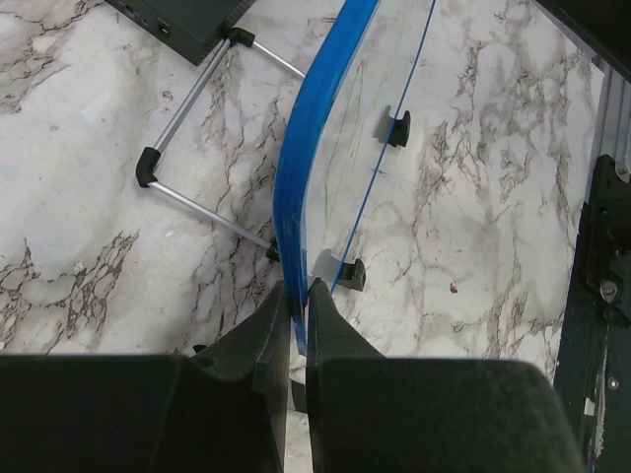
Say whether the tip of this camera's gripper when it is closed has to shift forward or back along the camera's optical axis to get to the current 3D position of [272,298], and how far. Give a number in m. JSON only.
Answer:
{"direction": "back", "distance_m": 0.028}

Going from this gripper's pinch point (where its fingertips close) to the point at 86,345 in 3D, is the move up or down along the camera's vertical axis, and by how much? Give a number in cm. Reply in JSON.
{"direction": "down", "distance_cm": 4.0}

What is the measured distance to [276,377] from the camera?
0.082m

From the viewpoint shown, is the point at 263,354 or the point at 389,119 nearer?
the point at 263,354

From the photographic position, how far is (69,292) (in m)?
0.218

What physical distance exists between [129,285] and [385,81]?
11.25 inches

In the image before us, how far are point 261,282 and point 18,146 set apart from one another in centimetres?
16.7

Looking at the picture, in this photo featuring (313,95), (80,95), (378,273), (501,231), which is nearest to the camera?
(313,95)

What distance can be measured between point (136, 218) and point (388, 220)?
0.633 ft

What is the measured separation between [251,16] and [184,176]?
0.157m

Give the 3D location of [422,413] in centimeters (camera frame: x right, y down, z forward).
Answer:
(0.8, 1.3, 3.0)

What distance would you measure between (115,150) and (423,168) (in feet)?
0.830

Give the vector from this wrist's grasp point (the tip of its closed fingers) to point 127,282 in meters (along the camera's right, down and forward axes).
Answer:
(-0.109, 0.006, 0.083)

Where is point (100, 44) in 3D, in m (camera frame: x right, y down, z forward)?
(-0.149, -0.134, 0.260)

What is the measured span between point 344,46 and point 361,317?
23.6 centimetres

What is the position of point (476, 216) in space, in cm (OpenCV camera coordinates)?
(15.2, -2.4, 37.2)

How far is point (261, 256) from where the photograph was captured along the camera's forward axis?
271 mm

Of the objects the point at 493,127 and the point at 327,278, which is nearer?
the point at 327,278

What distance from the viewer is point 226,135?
0.927ft

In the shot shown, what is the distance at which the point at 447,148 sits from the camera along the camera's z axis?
37.8 cm

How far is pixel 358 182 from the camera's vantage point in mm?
321

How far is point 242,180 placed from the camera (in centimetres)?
27.9

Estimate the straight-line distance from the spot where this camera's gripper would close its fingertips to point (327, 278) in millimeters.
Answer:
136

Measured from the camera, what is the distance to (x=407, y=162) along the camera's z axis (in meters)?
0.351

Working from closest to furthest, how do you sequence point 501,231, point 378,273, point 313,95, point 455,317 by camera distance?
point 313,95 → point 378,273 → point 455,317 → point 501,231

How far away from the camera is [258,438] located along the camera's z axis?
0.061 metres

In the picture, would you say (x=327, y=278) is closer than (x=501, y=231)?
Yes
